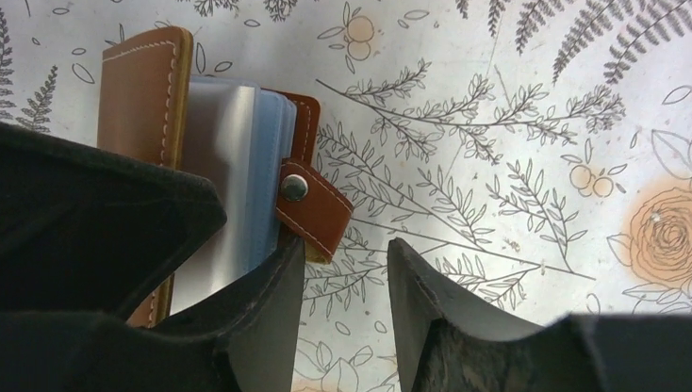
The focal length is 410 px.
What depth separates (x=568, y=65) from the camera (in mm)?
158

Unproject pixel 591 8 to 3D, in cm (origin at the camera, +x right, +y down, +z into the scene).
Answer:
(9.5, -7.3, 15.6)

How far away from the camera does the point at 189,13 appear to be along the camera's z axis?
15.2cm

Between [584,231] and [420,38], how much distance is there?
0.102 meters

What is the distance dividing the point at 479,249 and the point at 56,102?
174mm

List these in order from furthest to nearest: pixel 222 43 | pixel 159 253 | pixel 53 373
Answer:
pixel 222 43 → pixel 159 253 → pixel 53 373

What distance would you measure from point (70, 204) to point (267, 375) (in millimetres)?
49

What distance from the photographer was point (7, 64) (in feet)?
0.499

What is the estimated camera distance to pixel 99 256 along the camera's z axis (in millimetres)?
74

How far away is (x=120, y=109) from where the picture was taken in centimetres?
11.3

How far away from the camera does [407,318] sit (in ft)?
0.330

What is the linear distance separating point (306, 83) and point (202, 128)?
57mm

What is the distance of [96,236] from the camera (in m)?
0.073

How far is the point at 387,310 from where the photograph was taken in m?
0.166

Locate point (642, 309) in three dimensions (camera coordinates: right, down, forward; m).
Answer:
(0.125, 0.048, 0.169)

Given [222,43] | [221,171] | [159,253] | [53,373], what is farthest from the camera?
[222,43]

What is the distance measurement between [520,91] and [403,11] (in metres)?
0.055

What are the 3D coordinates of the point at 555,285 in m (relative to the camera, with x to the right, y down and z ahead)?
(0.087, 0.037, 0.167)

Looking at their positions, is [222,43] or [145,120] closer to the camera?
[145,120]

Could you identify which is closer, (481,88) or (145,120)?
(145,120)

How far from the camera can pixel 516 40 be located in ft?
0.514

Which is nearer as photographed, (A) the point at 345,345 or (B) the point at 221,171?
(B) the point at 221,171

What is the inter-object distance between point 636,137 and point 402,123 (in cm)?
9.5
